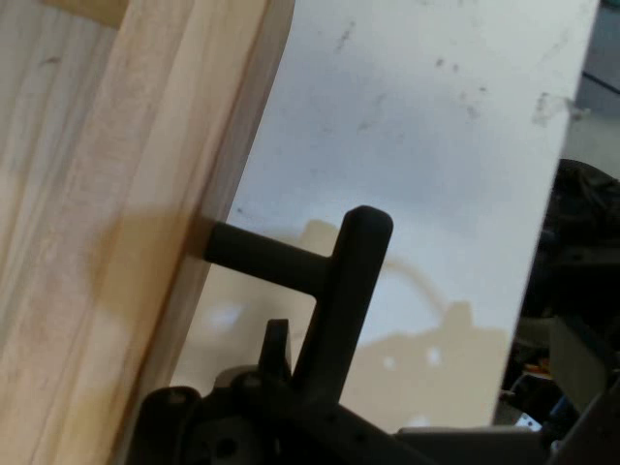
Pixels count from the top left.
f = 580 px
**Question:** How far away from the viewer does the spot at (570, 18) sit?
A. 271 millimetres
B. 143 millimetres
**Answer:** A. 271 millimetres

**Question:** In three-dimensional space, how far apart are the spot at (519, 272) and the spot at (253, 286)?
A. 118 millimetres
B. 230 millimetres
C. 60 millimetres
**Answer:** A. 118 millimetres

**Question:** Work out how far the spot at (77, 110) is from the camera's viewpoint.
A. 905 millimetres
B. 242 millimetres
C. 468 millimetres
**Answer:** B. 242 millimetres

